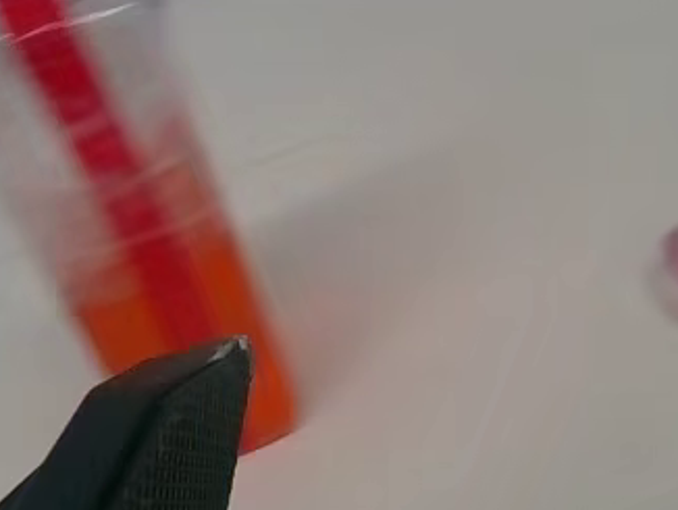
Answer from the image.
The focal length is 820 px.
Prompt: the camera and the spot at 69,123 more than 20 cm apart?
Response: no

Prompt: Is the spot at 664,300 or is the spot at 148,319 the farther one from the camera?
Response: the spot at 664,300

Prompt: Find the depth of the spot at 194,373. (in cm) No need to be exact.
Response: 9 cm

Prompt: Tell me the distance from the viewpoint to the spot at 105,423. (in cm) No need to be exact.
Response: 8 cm

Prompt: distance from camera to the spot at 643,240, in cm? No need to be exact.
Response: 26 cm

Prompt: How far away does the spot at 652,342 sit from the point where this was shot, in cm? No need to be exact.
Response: 23 cm

